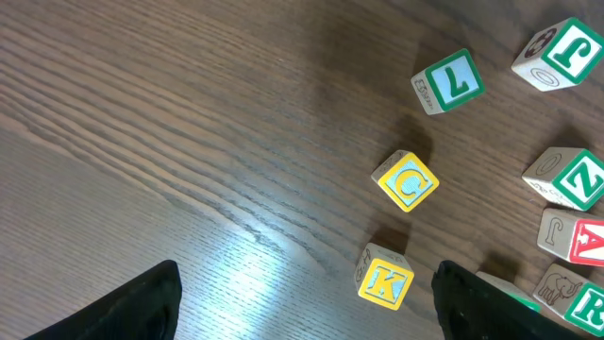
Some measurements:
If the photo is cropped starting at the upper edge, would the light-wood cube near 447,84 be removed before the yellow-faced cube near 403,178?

yes

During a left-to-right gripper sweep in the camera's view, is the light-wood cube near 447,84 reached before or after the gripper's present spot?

after

